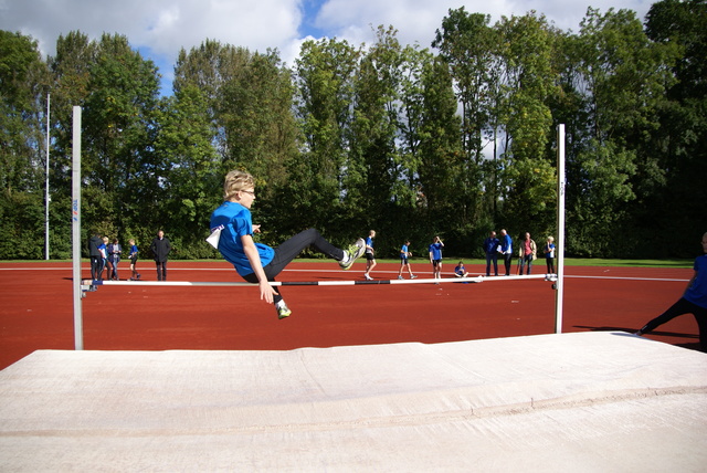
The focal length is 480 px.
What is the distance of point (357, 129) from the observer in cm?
3569

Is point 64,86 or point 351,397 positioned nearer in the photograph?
point 351,397

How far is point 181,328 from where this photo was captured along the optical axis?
348 inches

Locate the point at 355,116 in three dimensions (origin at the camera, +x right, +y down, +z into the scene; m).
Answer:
(0.12, -8.99, 35.81)

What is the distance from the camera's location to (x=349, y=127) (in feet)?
120

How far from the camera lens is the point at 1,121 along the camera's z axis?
3534cm

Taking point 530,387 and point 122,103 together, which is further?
point 122,103

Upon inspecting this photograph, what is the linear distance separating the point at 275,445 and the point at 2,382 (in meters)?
2.68

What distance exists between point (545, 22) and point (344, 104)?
15711mm

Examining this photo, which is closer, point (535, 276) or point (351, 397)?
point (351, 397)

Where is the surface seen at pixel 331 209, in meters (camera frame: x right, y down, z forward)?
(-1.53, -1.92, 33.88)

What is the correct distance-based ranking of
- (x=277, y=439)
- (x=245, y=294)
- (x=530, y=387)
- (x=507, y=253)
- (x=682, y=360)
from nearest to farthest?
(x=277, y=439) → (x=530, y=387) → (x=682, y=360) → (x=245, y=294) → (x=507, y=253)

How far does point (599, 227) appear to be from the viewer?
107 ft

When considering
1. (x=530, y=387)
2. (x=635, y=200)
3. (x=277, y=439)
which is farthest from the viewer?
(x=635, y=200)

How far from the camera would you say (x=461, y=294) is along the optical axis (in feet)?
44.4

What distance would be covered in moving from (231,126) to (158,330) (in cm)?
2996

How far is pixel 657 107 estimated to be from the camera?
34.8 meters

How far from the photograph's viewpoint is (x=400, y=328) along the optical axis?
8719 millimetres

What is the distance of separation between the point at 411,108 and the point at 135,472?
3439 centimetres

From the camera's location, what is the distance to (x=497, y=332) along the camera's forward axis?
8461 millimetres

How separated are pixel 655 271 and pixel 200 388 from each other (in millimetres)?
22038

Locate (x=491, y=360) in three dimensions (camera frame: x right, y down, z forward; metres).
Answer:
(1.44, 1.30, 5.01)

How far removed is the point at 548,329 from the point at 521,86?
28.1m
